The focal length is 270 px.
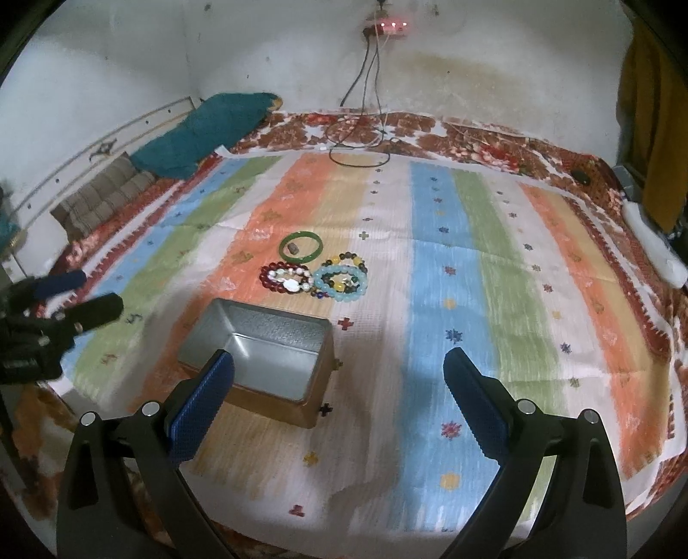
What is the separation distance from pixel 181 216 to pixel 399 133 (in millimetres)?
742

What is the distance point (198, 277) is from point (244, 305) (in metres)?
0.171

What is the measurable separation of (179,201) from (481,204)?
0.755 metres

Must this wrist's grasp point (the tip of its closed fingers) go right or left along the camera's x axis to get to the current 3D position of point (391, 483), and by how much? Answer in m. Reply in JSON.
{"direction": "right", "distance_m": 0.040}

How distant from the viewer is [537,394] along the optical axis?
0.232 metres

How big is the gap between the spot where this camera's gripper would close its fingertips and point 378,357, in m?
0.170

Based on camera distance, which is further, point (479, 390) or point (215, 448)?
point (215, 448)

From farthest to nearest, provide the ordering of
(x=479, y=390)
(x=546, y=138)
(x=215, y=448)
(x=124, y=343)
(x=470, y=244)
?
(x=546, y=138), (x=470, y=244), (x=124, y=343), (x=215, y=448), (x=479, y=390)

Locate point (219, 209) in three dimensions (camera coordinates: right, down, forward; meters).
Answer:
(-0.275, -0.160, 0.529)

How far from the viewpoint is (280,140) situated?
32.71 inches

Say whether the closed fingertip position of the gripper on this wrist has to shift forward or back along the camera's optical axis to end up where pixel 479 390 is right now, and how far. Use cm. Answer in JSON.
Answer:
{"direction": "back", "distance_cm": 5.2}

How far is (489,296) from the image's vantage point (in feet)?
1.133

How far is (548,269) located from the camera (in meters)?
0.381

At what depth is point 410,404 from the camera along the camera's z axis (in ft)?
0.799

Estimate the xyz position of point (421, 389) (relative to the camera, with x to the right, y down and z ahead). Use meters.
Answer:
(0.083, 0.114, 0.256)

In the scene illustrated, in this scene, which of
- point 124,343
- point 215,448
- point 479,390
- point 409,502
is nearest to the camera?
point 479,390

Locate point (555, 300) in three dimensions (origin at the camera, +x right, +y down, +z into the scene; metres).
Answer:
(0.348, 0.031, 0.331)

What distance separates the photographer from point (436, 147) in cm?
75.3

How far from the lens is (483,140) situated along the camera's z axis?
758 millimetres

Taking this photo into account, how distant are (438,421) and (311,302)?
219 mm

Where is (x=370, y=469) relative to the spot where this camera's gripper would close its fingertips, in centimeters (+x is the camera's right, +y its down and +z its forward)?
(2.3, 13.0, 6.2)

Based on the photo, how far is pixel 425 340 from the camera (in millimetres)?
298

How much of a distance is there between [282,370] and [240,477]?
12.9cm

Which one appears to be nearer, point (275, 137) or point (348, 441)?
point (348, 441)

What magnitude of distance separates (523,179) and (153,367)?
3.250 feet

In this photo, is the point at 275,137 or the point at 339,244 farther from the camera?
the point at 275,137

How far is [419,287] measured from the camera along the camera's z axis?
360 mm
